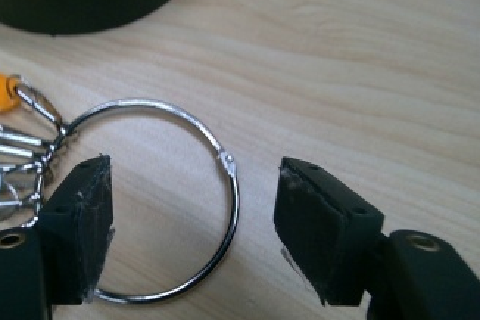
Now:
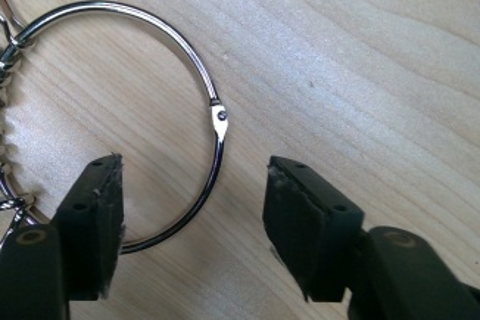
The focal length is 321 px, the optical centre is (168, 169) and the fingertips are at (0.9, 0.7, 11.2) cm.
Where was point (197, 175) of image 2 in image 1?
[220, 213]
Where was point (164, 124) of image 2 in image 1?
[183, 177]
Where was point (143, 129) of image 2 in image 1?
[167, 184]
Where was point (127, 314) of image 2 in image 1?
out of view
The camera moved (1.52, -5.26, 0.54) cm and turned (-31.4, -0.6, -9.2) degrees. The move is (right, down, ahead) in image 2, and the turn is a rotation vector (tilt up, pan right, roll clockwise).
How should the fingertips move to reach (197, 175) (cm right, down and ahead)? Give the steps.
Same point in image 1: (220, 213)
Lens distortion: small
Without the rotation = (220, 213) rotated by (31.4, 0.6, 9.2) degrees = (234, 39)
Shift in y = 39 − 175 = -136 px
Pixels from centre = 39 − 169 = -130 px
Depth = (focal length × move down − pixels from centre × move ahead) / shift = (321 × (-5.26) − (-130) × 0.54) / (-136) = (-1688.46 − (-70.2)) / (-136) = -1618.26 / (-136) = 11.9 cm
Right of the camera = (x − centre x) × depth / focal length = (197 − 168) × 11.9 / 321 = 1.1 cm
Down from the camera = (y − centre y) × depth / focal length = (175 − 169) × 11.9 / 321 = 0.2 cm
From the fingertips = (right, down, depth) − fingertips = (1.1, 0.2, 11.9) − (0.9, 0.7, 11.2) = (0.2, -0.5, 0.7) cm
Would the fingertips close on that exact spot? maybe
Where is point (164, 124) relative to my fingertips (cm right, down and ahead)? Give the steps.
Same point in image 1: (183, 177)
Lens distortion: small
Without the rotation = (183, 177) rotated by (31.4, 0.6, 9.2) degrees = (203, -12)
Shift in y = -12 − 124 = -136 px
Pixels from centre = -12 − 169 = -181 px
Depth = (focal length × move down − pixels from centre × move ahead) / shift = (321 × (-5.26) − (-181) × 0.54) / (-136) = (-1688.46 − (-97.74)) / (-136) = -1590.72 / (-136) = 11.7 cm
Right of the camera = (x − centre x) × depth / focal length = (164 − 168) × 11.7 / 321 = -0.1 cm
Down from the camera = (y − centre y) × depth / focal length = (124 − 169) × 11.7 / 321 = -1.6 cm
From the fingertips = (right, down, depth) − fingertips = (-0.1, -1.6, 11.7) − (0.9, 0.7, 11.2) = (-1.0, -2.3, 0.5) cm
Would the fingertips close on that exact spot? no
